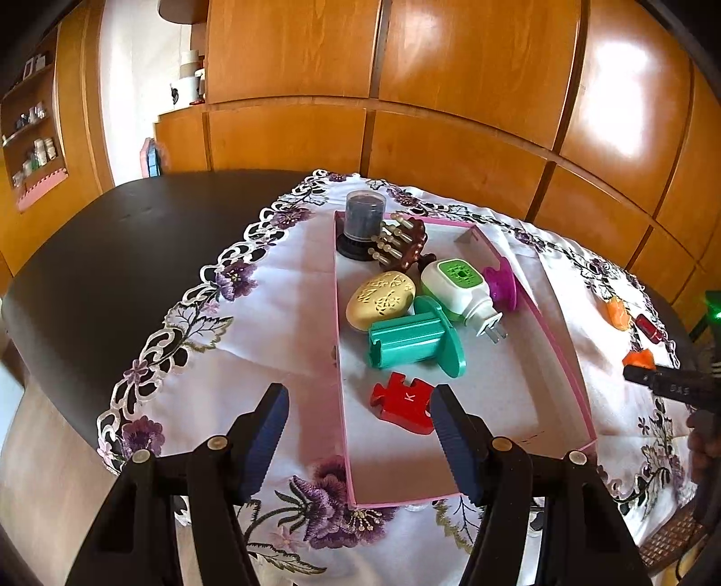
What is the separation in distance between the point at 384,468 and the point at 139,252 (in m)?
0.399

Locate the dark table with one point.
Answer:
(113, 253)

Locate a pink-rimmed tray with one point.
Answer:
[526, 376]

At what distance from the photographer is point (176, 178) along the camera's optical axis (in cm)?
50.6

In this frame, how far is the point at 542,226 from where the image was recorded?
0.514m

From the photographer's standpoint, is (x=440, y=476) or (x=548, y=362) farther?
(x=548, y=362)

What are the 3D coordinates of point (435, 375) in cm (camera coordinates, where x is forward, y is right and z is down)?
(20.6, 6.0, 4.6)

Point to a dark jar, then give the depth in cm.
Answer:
(363, 221), 27.2 cm

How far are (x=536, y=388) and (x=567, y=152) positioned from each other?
52.0cm

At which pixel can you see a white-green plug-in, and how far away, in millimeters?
(460, 286), 216 millimeters

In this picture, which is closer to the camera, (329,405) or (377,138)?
(329,405)

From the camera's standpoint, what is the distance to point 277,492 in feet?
0.457

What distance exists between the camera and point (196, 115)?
1.469ft

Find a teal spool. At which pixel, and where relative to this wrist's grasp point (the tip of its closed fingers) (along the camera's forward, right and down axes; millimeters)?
(415, 345), offset (58, 39, -14)

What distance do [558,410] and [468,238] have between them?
0.805 ft

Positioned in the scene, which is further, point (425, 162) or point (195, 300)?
point (425, 162)

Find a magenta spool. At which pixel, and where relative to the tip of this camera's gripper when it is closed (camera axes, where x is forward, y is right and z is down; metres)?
[500,282], offset (0.110, 0.137, -0.066)

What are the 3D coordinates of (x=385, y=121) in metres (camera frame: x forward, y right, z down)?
(0.437, 0.053, -0.373)

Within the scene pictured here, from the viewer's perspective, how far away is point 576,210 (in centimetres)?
45.6

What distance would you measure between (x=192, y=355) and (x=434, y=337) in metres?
0.191

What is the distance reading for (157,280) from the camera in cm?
25.8

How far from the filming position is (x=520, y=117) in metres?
0.362

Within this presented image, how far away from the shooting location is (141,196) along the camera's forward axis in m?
0.440
